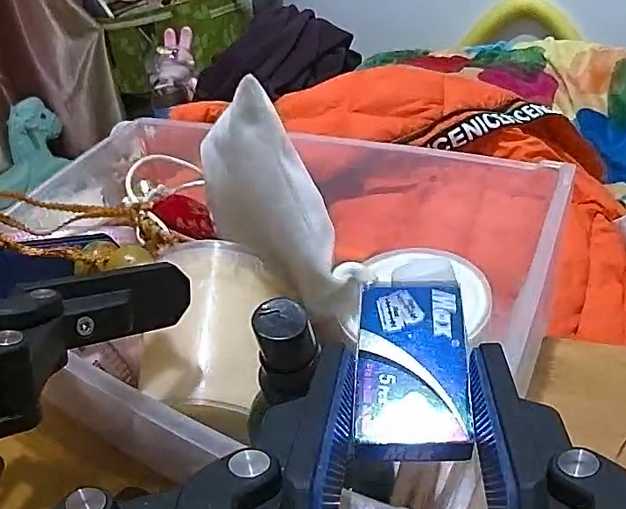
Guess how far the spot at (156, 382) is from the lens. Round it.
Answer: 18 centimetres
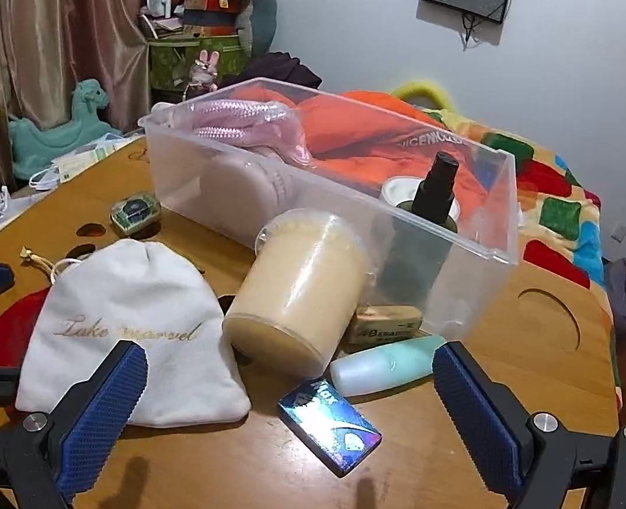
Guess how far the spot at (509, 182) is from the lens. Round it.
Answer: 22 centimetres
